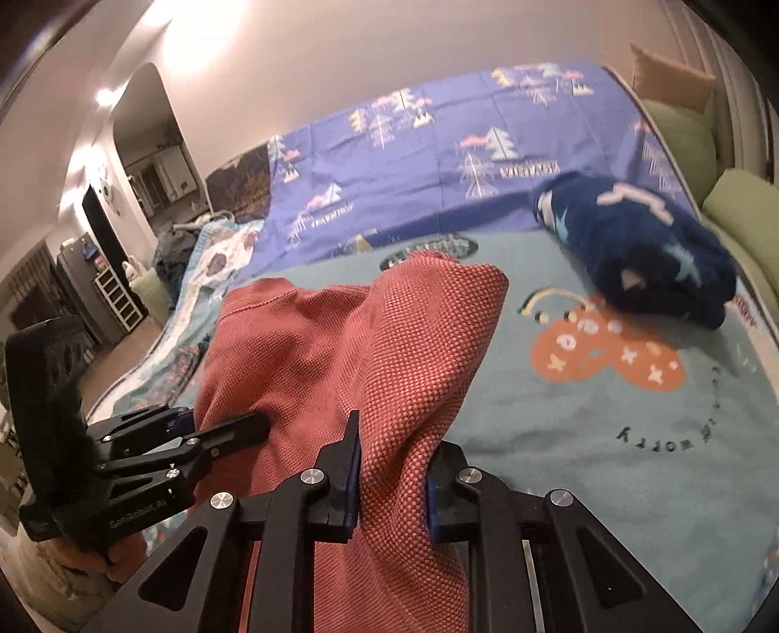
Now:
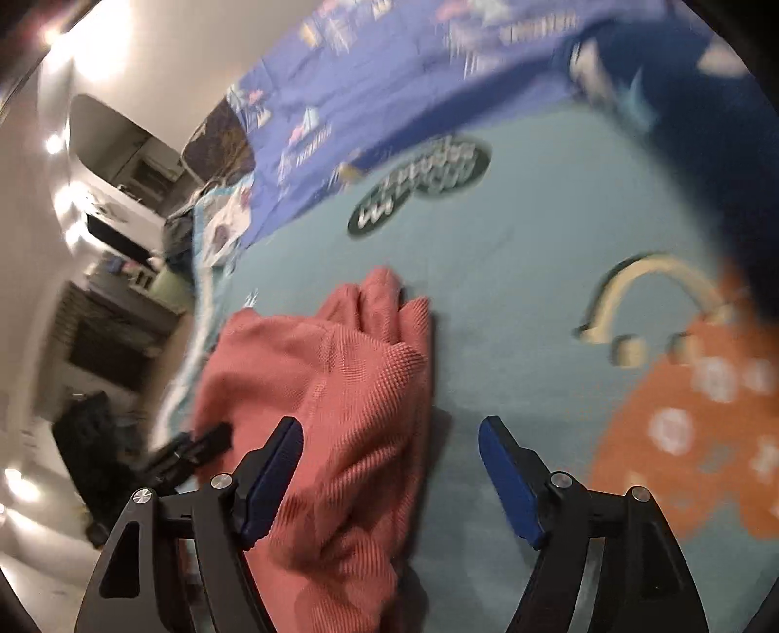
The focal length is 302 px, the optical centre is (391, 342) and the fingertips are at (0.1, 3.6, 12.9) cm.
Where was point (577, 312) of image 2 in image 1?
[518, 304]
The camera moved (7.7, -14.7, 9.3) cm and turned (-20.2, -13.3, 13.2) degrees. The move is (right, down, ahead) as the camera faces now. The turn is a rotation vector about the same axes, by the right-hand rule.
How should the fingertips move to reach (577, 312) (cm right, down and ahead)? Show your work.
In image 1: (518, 304)
Lens distortion: noticeable, but triangulation still works here
Without the rotation = (518, 304) rotated by (20.2, 13.3, -13.2) degrees = (608, 122)
Parallax in y = 122 - 312 = -190 px
Pixels from centre = 122 - 342 = -220 px
Depth = (focal length * move down - pixels from centre * move ahead) / parallax = (302 * (-14.7) - (-220) * 9.3) / (-190) = (-4439.4 - (-2046)) / (-190) = -2393.4 / (-190) = 12.6 cm
Right of the camera: about 9.0 cm
Down from the camera: about -1.5 cm
From the fingertips = (right, down, depth) - fingertips = (9.0, -1.5, 12.6) - (0.1, 3.6, 12.9) = (8.9, -5.1, -0.3) cm
If I closed now, would that point be between the fingertips? no
